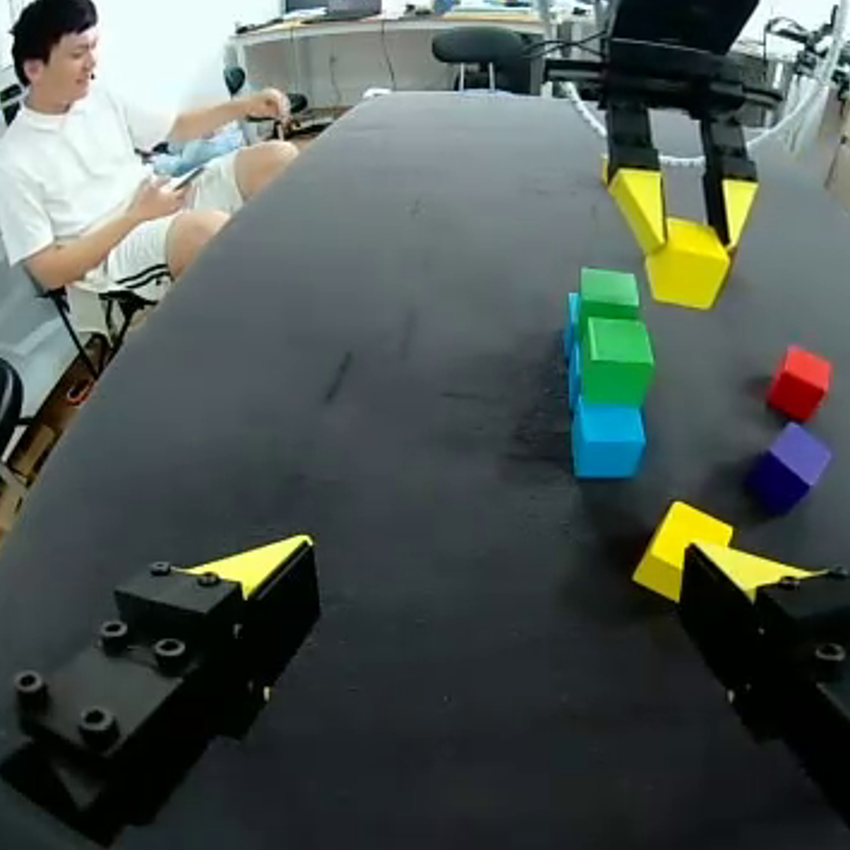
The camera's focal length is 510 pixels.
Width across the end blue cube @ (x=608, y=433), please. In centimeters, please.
That'd be about 3.4 centimeters.
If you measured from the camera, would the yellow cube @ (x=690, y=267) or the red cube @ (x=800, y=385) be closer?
The yellow cube, by the look of it.
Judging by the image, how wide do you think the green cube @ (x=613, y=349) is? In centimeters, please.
I'd estimate 3.2 centimeters.
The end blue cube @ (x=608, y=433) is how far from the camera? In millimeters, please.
231 millimeters, roughly.
